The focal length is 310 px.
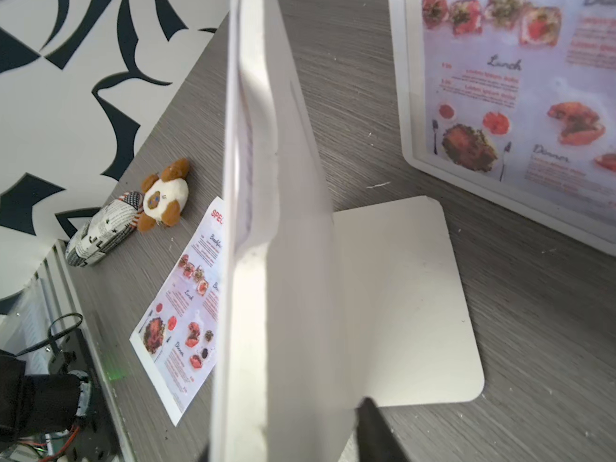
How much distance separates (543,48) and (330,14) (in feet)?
1.111

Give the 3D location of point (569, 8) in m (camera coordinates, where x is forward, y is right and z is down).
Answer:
(0.128, 0.108, -0.086)

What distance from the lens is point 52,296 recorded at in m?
0.552

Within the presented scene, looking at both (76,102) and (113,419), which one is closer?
(113,419)

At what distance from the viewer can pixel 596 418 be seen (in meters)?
0.178

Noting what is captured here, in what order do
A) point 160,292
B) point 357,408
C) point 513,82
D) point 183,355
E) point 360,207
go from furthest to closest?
point 160,292, point 183,355, point 360,207, point 357,408, point 513,82

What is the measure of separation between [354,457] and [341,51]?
39.2 centimetres

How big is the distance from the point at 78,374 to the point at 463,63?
0.525 metres

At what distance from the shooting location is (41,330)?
0.523 m

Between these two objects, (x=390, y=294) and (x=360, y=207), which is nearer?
(x=390, y=294)

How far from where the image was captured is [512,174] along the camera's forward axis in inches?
8.13

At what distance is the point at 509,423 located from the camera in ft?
0.646

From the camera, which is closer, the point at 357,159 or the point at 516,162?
the point at 516,162

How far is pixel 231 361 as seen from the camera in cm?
6.7

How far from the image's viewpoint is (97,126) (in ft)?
1.833

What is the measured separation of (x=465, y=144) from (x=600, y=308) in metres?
0.127

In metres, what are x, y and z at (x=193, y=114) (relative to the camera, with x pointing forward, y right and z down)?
(0.511, -0.185, -0.175)

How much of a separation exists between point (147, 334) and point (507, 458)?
0.391m

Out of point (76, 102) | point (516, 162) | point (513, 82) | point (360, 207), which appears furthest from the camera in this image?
point (76, 102)

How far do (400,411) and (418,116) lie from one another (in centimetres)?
20.5

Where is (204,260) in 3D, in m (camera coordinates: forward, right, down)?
(0.391, -0.128, 0.034)

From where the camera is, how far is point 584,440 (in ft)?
0.583

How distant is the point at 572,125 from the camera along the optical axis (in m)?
0.159
